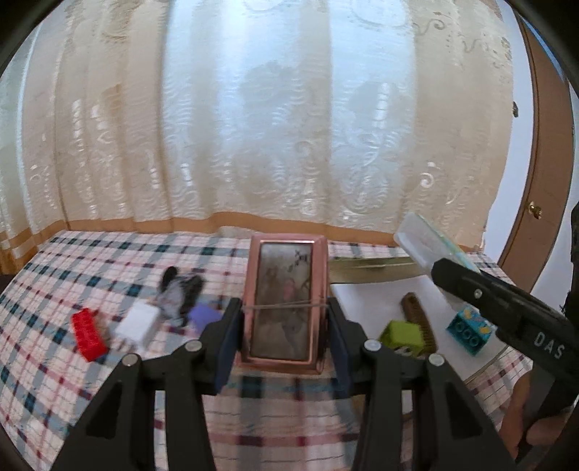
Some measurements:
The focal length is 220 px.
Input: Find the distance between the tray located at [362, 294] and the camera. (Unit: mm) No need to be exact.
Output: 282 mm
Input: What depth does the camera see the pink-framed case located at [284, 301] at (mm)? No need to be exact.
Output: 105 mm
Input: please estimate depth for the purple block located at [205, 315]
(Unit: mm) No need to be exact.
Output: 191 mm
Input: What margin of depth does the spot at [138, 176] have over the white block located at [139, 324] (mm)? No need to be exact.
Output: 133 mm
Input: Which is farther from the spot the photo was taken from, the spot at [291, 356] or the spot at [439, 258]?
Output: the spot at [439, 258]
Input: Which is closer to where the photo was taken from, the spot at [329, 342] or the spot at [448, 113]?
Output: the spot at [329, 342]
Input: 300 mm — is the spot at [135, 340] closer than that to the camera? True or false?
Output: true
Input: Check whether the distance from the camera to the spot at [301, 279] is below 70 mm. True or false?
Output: false
